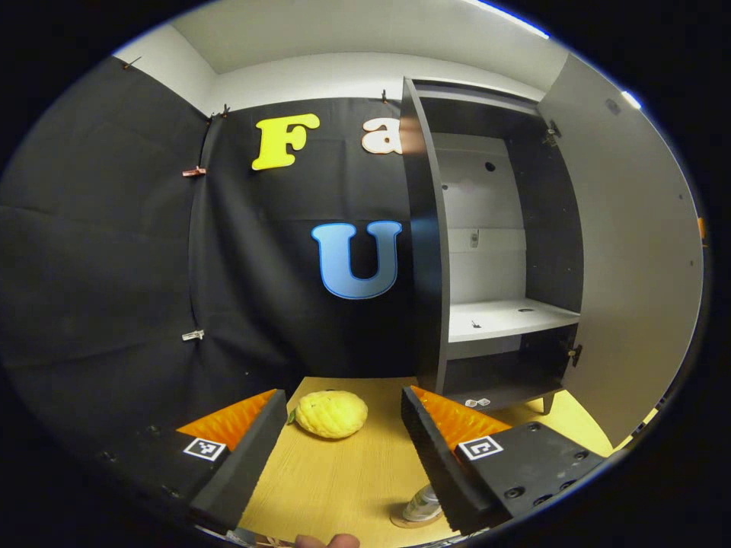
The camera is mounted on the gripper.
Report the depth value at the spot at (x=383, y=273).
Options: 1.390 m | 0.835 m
0.835 m
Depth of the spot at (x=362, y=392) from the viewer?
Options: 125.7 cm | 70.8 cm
70.8 cm
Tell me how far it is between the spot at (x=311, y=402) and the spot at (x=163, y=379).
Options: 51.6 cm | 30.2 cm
51.6 cm
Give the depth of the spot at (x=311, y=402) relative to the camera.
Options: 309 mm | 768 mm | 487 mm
487 mm
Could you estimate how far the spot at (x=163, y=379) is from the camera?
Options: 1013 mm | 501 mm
501 mm
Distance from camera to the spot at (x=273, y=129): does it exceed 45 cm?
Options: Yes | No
Yes
